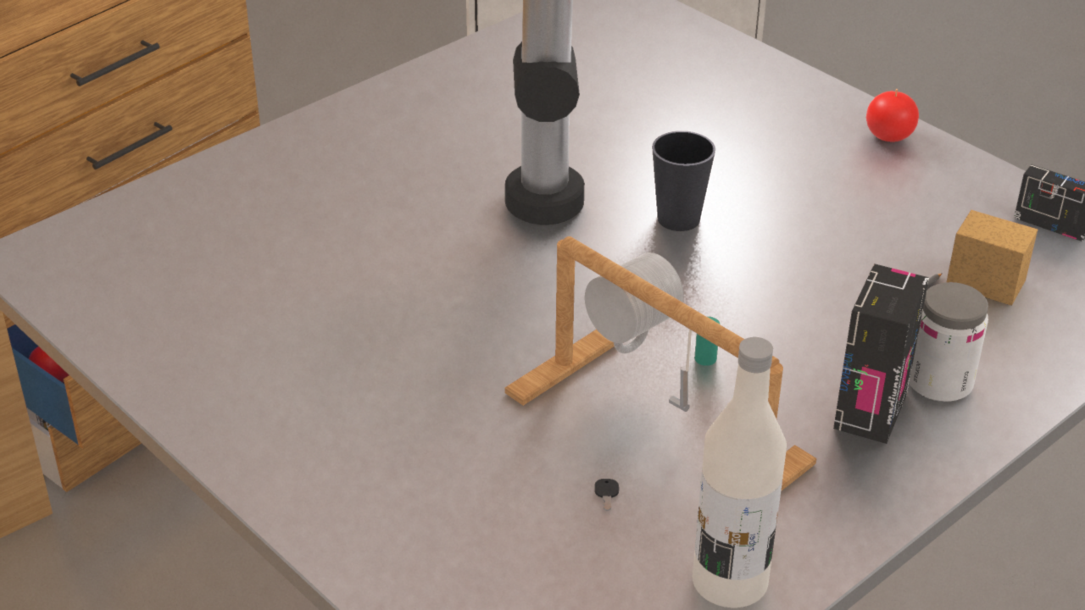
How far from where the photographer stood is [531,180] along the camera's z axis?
2.123 meters

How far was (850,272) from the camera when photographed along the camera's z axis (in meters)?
2.063

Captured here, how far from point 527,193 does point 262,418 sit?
0.490 metres

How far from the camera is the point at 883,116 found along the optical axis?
2258 millimetres

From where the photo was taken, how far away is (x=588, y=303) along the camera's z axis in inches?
71.64

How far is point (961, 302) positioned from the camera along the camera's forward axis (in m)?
1.824

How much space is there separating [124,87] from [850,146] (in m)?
1.316

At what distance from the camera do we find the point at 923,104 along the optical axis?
418.2 cm

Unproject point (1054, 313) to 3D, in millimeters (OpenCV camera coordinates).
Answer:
(617, 10, 2002)

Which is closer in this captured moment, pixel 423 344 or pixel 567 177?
pixel 423 344

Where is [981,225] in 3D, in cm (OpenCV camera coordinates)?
(52.9, -9.6, 200.7)

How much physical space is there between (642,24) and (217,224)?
78.1 cm

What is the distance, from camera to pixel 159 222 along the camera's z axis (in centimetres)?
213.7

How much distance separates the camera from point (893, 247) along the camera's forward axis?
2.104 metres

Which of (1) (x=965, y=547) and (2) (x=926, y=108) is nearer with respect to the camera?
(1) (x=965, y=547)

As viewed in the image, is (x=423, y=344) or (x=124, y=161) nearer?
(x=423, y=344)

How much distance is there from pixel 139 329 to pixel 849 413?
830 millimetres
